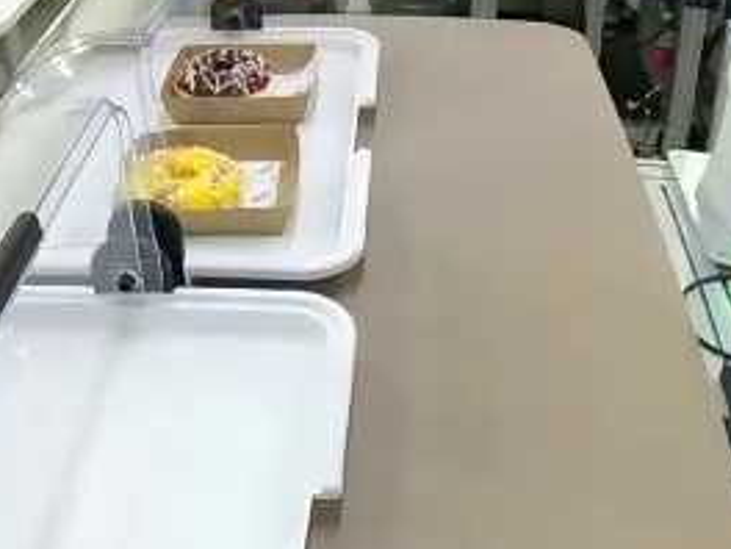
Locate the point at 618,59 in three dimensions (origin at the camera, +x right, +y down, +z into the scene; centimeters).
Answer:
(72.2, -61.6, 275.8)

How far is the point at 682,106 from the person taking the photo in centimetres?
252.5

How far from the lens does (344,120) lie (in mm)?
927

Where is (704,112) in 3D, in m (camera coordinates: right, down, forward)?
(0.922, -0.454, 2.612)

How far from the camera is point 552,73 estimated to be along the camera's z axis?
1.062 m

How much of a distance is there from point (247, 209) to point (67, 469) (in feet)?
0.861

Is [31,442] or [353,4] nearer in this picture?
[31,442]

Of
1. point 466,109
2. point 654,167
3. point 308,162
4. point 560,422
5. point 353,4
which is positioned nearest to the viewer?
point 560,422

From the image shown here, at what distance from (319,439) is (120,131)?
0.222 m

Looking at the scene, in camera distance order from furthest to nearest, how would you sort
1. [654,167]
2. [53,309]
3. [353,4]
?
1. [353,4]
2. [654,167]
3. [53,309]

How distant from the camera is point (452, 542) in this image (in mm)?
540

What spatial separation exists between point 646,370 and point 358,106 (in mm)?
388

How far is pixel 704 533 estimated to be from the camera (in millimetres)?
549

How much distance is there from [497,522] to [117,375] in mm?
264

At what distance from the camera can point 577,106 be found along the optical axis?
3.259 ft

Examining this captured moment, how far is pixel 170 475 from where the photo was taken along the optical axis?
56.7 cm

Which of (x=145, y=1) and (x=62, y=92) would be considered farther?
(x=145, y=1)

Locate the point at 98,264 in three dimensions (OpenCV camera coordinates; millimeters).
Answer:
(-179, -9, 662)

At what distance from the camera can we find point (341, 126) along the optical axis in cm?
91.4

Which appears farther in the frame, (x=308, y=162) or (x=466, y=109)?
(x=466, y=109)

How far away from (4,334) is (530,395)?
0.363 meters

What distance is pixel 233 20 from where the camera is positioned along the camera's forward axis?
1.041m

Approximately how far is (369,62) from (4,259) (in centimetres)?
64.9
